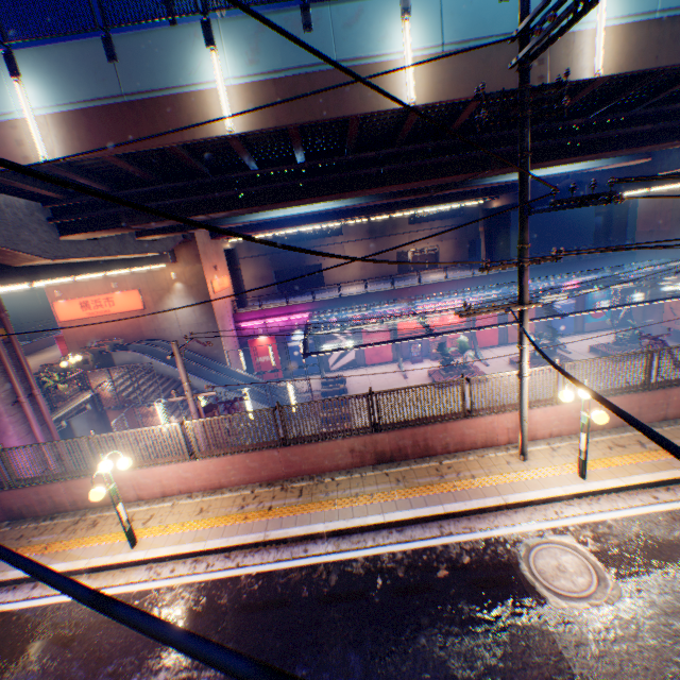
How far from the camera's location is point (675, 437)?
8875mm

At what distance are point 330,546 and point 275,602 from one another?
4.94 ft

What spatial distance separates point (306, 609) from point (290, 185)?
1238 cm

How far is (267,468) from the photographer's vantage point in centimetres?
944

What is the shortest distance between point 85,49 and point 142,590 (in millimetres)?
12861

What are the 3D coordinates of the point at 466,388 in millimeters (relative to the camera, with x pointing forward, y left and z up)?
(26062, -9733, -3706)

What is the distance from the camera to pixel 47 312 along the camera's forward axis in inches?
2000

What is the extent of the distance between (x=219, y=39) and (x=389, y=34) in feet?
14.2

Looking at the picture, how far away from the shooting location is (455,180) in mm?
14070

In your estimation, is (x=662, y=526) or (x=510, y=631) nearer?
(x=510, y=631)

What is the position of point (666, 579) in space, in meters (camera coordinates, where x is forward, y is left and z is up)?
(5.86, -5.63, -4.13)

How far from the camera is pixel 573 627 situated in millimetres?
5398

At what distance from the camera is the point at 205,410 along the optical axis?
39.6 feet

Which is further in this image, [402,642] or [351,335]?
[351,335]

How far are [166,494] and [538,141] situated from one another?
17.3 meters

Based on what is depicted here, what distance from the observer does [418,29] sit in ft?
28.6

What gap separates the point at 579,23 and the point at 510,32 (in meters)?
1.83

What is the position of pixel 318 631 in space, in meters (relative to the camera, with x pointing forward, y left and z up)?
(5.89, 0.38, -5.05)

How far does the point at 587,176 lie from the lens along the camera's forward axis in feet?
73.7

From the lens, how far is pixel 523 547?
6805mm

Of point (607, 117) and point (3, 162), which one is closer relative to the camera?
point (3, 162)

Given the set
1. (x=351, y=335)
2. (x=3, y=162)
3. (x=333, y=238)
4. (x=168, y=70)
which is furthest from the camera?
(x=333, y=238)

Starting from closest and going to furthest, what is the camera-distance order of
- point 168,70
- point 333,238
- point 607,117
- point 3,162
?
point 3,162, point 168,70, point 607,117, point 333,238
